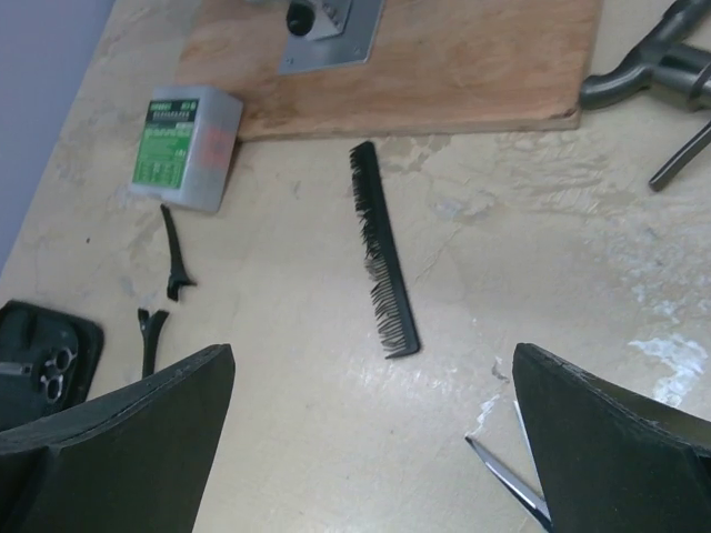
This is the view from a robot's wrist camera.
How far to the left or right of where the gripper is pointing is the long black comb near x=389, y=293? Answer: Right by 11 mm
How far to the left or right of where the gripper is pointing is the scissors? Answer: Right by 75 mm
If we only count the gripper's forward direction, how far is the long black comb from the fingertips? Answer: 133 mm
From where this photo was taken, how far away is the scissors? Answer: 256 mm
